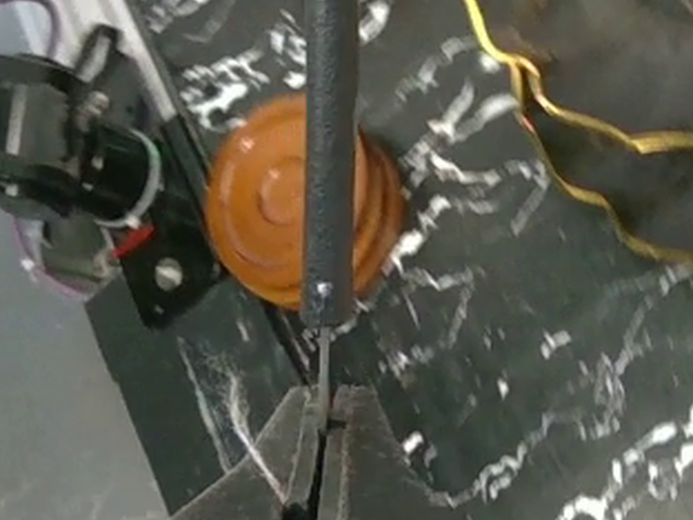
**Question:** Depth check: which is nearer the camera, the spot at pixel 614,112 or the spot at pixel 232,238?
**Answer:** the spot at pixel 614,112

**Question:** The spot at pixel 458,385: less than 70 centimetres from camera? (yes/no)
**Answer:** yes

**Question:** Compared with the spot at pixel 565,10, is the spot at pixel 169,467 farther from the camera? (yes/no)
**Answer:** yes

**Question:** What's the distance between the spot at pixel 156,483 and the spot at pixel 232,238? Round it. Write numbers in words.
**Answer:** sixteen centimetres

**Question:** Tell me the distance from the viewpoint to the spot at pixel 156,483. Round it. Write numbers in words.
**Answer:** fifty-nine centimetres

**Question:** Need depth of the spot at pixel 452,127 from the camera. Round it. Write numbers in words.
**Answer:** fifty-three centimetres

